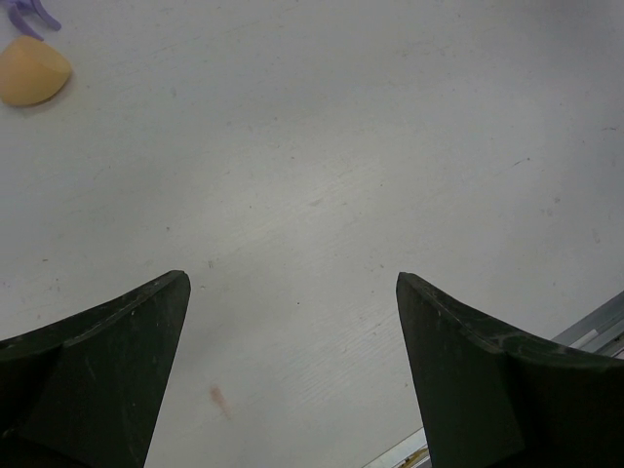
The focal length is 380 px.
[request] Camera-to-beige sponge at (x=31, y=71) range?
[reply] 11.0 in
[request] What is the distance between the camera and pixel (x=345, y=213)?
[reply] 13.2 in
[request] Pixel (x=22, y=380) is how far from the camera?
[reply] 2.5 in
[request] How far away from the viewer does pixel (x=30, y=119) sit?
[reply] 12.1 in
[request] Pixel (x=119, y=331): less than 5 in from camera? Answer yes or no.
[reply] yes
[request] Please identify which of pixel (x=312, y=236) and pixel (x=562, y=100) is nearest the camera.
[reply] pixel (x=312, y=236)
